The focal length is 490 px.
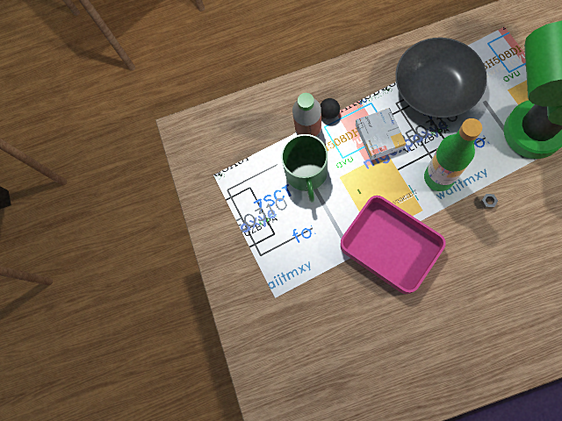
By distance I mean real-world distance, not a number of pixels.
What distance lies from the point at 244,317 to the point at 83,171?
1245 millimetres

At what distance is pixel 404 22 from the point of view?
6.393ft

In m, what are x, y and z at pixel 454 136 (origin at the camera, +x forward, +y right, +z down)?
(0.796, 0.282, -0.121)

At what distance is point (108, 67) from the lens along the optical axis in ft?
6.628

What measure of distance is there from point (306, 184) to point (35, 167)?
1202mm

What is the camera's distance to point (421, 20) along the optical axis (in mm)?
1943

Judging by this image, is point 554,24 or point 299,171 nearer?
point 554,24

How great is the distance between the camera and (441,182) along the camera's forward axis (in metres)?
0.913

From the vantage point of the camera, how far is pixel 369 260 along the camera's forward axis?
0.934 m

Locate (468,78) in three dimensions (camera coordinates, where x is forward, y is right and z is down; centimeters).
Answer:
(100.1, 38.3, -27.0)

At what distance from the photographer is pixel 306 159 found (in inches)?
39.32

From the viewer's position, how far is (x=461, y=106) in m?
0.981

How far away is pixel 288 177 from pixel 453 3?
142.5cm

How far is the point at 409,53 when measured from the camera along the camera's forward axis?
3.298 feet

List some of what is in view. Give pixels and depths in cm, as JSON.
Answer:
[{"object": "tray", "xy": [392, 244], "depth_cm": 93.8}, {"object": "ball", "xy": [329, 108], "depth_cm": 98.3}, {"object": "bottle", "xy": [452, 156], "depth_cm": 81.2}]

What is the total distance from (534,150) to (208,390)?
4.103 feet

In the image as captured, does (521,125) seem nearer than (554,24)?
No
